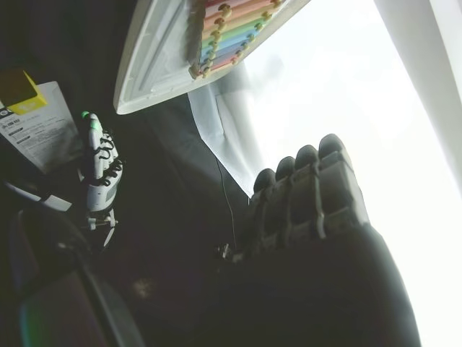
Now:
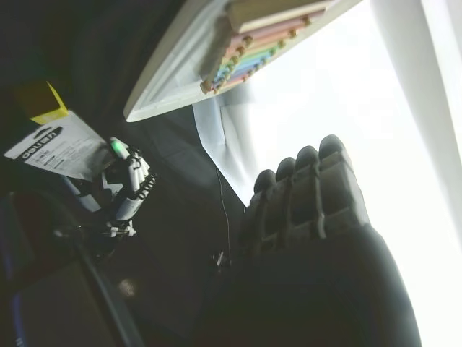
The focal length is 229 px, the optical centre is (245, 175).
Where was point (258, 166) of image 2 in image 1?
[258, 155]
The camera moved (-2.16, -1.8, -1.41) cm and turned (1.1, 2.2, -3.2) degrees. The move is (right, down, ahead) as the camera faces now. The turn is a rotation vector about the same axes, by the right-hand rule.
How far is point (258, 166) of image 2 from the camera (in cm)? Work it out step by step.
Match in image 1: (258, 155)
Lens distortion: small
Without the rotation = (258, 155) rotated by (-1.1, -2.2, 3.2) degrees = (250, 160)
Shift in x = 250 - 258 = -8 px, too small to triangulate
Estimated depth ~ 65.3 cm
